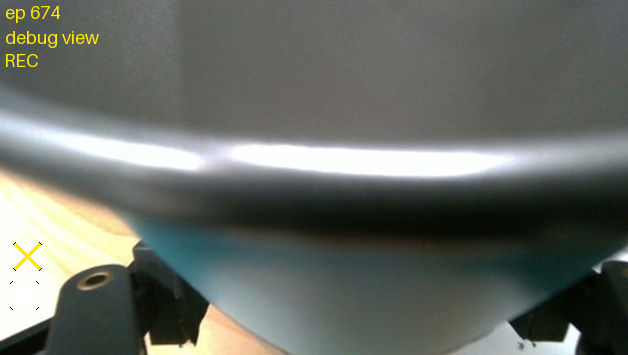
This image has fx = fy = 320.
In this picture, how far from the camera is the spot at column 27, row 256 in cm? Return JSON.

{"estimate_cm": 20.3}

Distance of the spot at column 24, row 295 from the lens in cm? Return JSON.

{"estimate_cm": 18.7}

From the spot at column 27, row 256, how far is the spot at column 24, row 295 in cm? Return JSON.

{"estimate_cm": 2.8}

